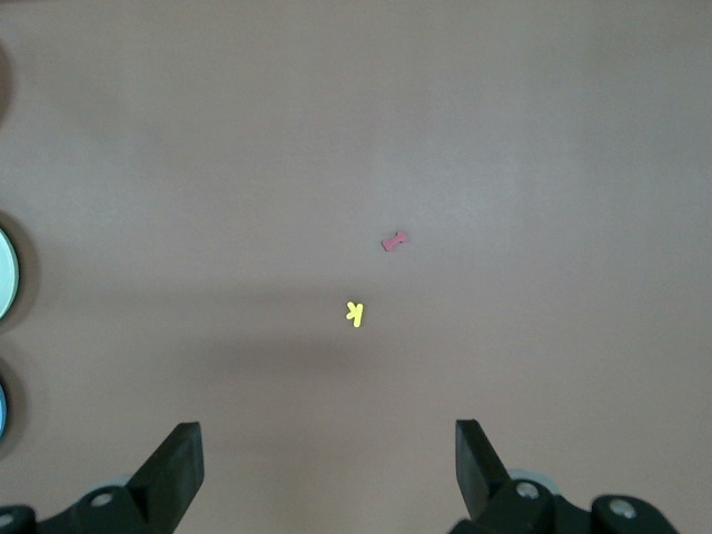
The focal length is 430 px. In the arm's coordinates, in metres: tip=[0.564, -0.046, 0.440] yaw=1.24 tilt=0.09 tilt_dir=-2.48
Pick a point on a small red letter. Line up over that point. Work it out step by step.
Small red letter: pixel (395, 239)
Spot straight below the gripper: (372, 290)
Gap right in the picture ≈ 0.033 m
Gap up in the picture ≈ 0.071 m
Picture right, in the arm's axes = (cos(yaw), sin(yaw)) = (cos(1.24), sin(1.24)) = (0.325, 0.946)
Picture up, in the arm's axes = (-sin(yaw), cos(yaw)) = (-0.946, 0.325)
Move = gap right * picture right + gap up * picture up = 0.033 * (0.325, 0.946) + 0.071 * (-0.946, 0.325) = (-0.056, 0.054) m
Target = tip + move = (0.564, -0.046) + (-0.056, 0.054) = (0.508, 0.008) m
Length of the move = sqrt((-0.056)^2 + 0.054^2) = 0.078 m
Already lined up (within 0.02 m)? 0.078 >= 0.02, so no
